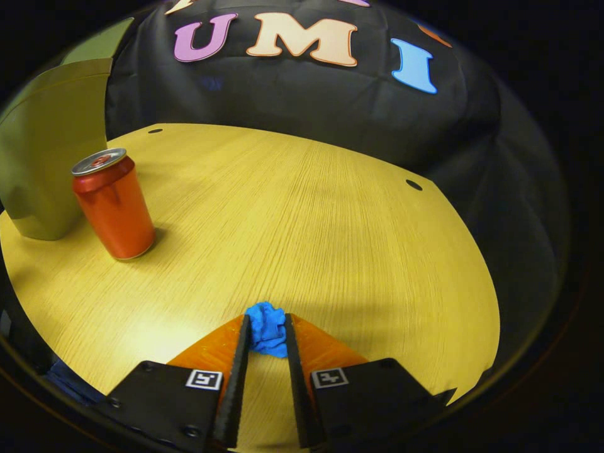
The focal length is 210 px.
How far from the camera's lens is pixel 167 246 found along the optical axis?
0.17m

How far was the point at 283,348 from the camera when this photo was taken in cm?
11.4

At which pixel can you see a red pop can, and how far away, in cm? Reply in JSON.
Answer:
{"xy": [114, 204], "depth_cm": 11.0}

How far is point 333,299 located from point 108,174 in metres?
0.22

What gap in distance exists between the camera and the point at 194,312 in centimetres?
12.9

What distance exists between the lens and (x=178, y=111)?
0.61m

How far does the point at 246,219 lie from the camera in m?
0.23

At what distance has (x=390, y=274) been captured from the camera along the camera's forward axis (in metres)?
0.21

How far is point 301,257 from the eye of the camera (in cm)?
20.2

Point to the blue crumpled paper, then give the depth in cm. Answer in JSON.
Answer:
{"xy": [267, 326], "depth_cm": 12.2}

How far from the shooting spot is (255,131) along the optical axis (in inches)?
23.15

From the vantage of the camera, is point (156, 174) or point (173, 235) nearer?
point (173, 235)

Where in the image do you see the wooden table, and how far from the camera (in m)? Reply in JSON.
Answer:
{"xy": [303, 213], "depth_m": 0.263}

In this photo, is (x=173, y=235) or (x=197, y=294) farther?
(x=173, y=235)

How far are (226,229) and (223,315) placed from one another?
108 mm

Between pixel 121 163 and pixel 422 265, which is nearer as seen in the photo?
pixel 121 163

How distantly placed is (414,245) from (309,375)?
260 mm

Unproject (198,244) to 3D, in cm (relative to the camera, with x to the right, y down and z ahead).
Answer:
(-10.1, 1.9, 18.5)

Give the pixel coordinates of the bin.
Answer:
[46, 151]

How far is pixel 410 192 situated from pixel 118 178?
50.8 cm

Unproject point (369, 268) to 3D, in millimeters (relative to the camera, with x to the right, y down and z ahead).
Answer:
(75, 48, 212)
